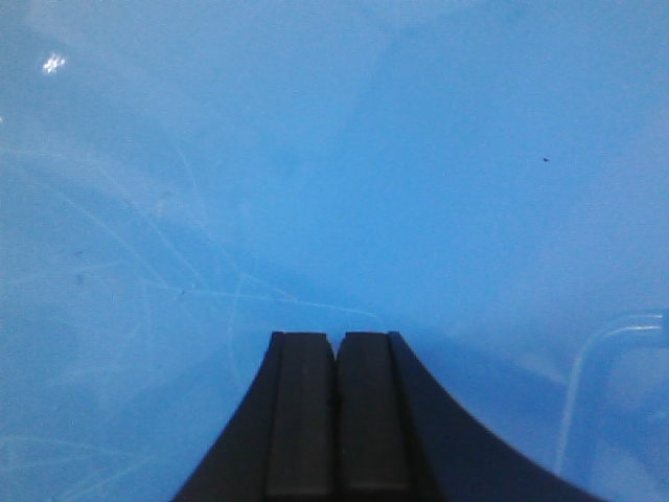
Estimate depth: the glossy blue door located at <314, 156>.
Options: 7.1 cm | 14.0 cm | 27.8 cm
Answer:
14.0 cm
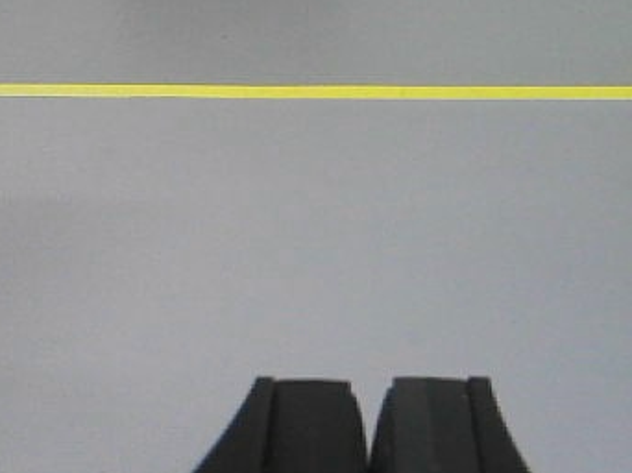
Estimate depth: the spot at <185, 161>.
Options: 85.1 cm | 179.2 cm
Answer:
179.2 cm
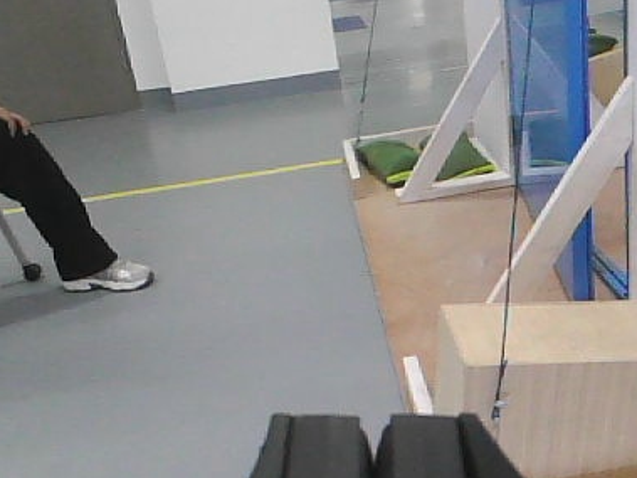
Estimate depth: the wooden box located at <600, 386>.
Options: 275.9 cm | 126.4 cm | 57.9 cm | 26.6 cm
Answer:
126.4 cm
